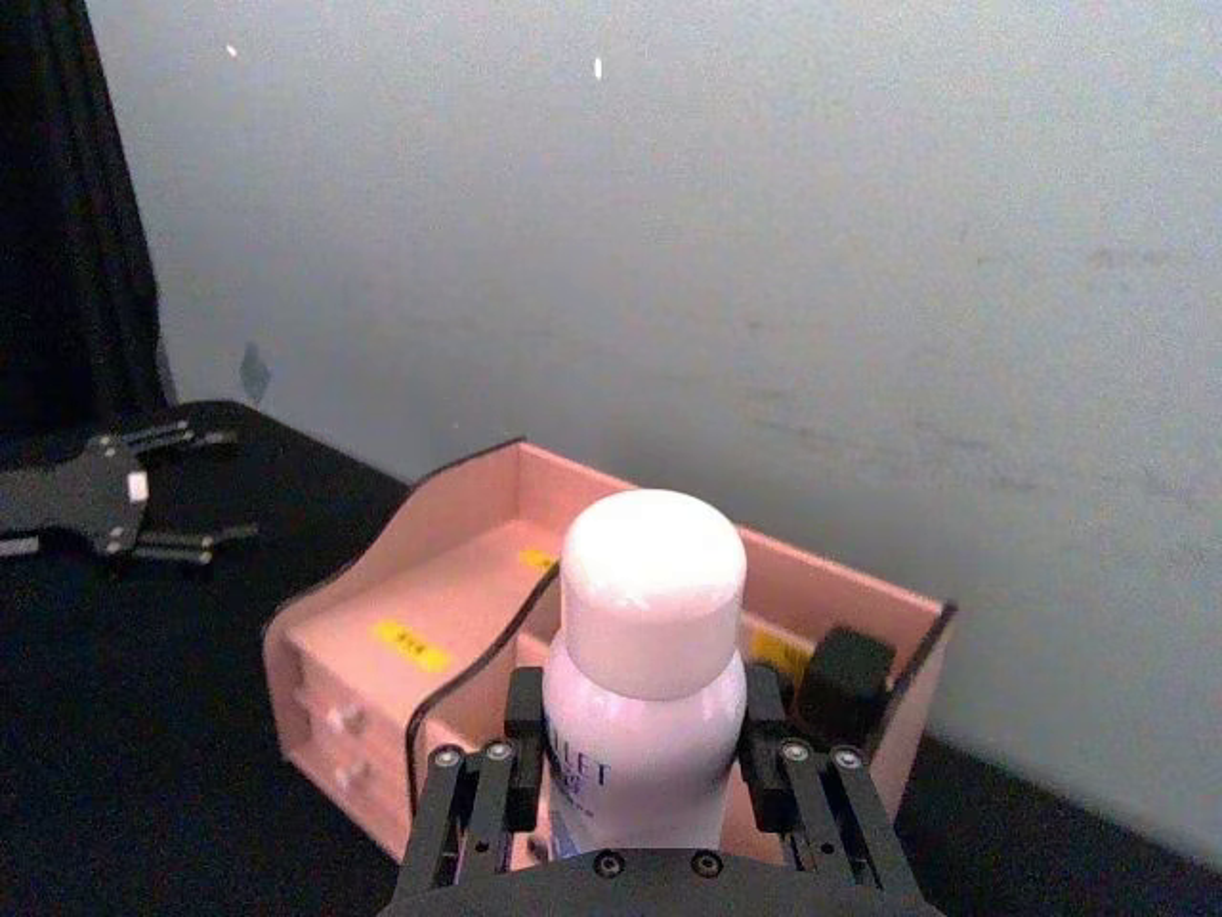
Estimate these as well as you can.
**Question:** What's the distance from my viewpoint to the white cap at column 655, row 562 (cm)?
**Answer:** Close to 12.3 cm.

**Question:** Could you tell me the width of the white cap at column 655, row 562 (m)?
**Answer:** Around 0.030 m, I'd say.

